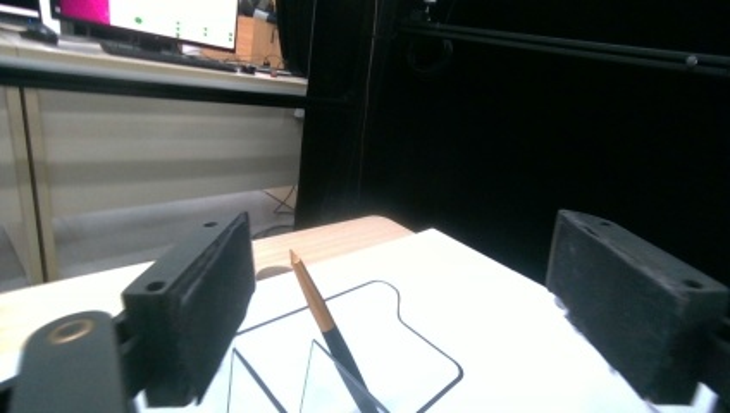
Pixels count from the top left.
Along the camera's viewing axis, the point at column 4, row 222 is 107.3cm out.
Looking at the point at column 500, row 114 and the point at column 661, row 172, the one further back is the point at column 500, row 114.
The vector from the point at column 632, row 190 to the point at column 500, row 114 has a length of 40.2cm.
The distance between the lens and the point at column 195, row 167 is 145.8cm.
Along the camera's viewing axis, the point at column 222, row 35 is 156.7cm out.
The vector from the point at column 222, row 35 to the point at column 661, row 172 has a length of 160.4cm.
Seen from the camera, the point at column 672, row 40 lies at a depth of 82.5cm.
